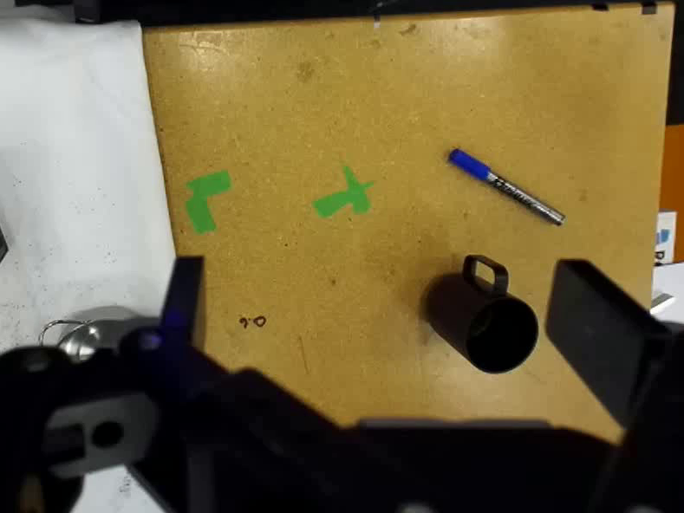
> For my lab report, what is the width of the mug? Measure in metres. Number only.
0.084
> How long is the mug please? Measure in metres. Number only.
0.118
